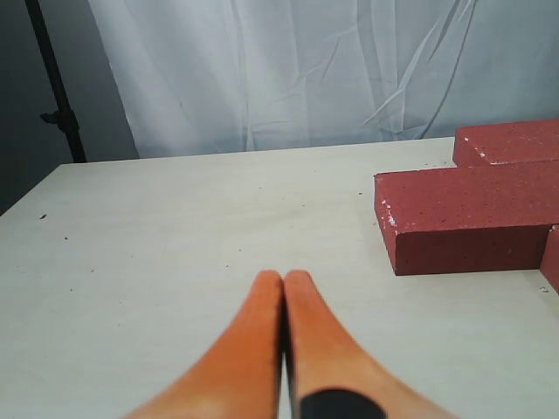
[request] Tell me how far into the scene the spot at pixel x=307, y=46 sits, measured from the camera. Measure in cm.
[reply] Close to 66.6 centimeters.
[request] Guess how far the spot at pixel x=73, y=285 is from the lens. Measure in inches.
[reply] Looks like 17.3 inches.
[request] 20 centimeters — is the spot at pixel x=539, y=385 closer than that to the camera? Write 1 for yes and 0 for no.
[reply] 0
